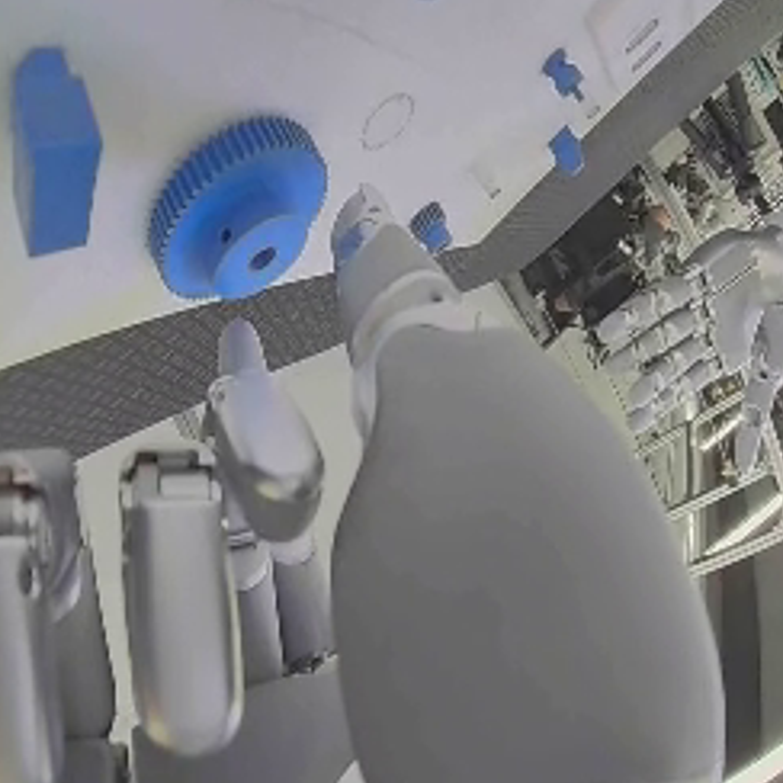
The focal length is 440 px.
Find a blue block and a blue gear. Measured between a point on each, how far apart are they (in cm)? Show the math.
Blue block: pixel (56, 139), depth ≈ 5.2 cm
Blue gear: pixel (242, 203), depth ≈ 11.7 cm
Gap in the image plane ≈ 2.0 cm
Depth gap = 11.7 - 5.2 = 6.5 cm
Straight-line distance = sqrt(gap in the image plane^2 + depth gap^2) = sqrt(2.0^2 + 6.5^2) = 6.8 cm
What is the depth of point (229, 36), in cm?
8.3
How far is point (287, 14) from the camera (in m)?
0.09
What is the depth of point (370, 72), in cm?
12.1
